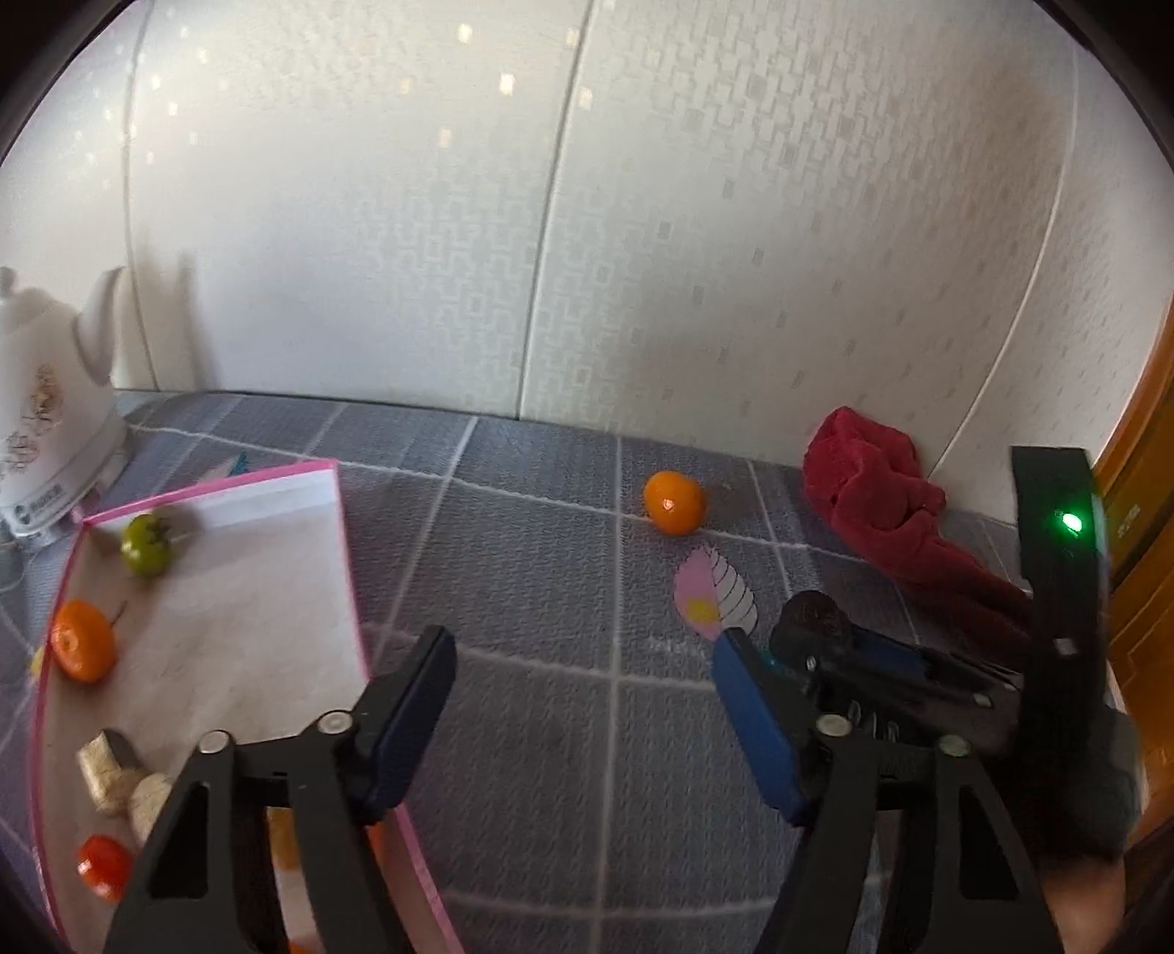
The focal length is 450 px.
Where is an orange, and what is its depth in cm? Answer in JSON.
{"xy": [673, 501], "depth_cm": 24.6}
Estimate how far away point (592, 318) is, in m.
0.275
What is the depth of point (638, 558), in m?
0.243
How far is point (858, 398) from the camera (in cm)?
30.0
